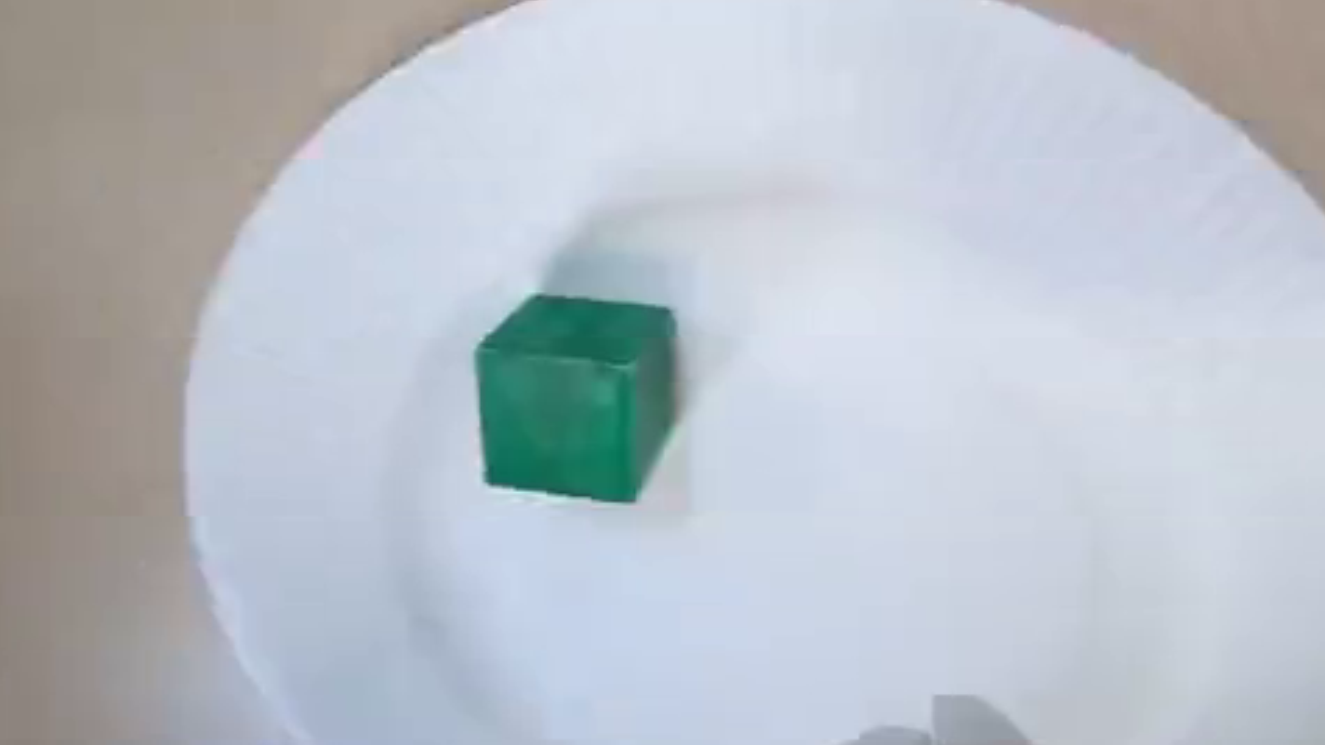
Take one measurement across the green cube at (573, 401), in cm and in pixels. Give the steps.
Real size ≈ 2.8 cm
Opposite edges: (565, 495), (584, 298)
Apparent size = √((584 − 565)² + (495 − 298)²) = 198 px
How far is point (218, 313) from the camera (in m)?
0.146
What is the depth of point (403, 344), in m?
0.146
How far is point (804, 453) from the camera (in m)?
0.152
